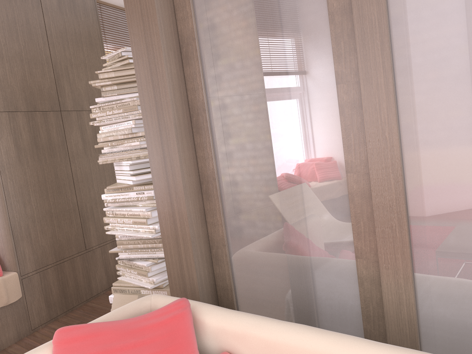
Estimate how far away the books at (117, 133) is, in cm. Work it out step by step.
Edge pixels: (97, 135), (143, 128)
Real size ≈ 35.5 cm
Apparent size = √((143 − 97)² + (135 − 128)²) = 47 px
Focal length ≈ 410 px
Distance = focal length × real size ÷ apparent size = 410 × 35.5 ÷ 47 = 309.7 cm
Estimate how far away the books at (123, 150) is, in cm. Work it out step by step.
Edge pixels: (100, 154), (146, 148)
Real size ≈ 35.5 cm
Apparent size = √((146 − 100)² + (154 − 148)²) = 46 px
Distance = focal length × real size ÷ apparent size = 410 × 35.5 ÷ 46 = 316.4 cm
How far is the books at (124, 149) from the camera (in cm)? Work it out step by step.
Edge pixels: (101, 151), (146, 145)
Real size ≈ 34.2 cm
Apparent size = √((146 − 101)² + (151 − 145)²) = 45 px
Distance = focal length × real size ÷ apparent size = 410 × 34.2 ÷ 45 = 311.6 cm
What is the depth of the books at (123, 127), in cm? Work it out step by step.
Edge pixels: (99, 131), (143, 124)
Real size ≈ 33.1 cm
Apparent size = √((143 − 99)² + (131 − 124)²) = 45 px
Distance = focal length × real size ÷ apparent size = 410 × 33.1 ÷ 45 = 301.6 cm
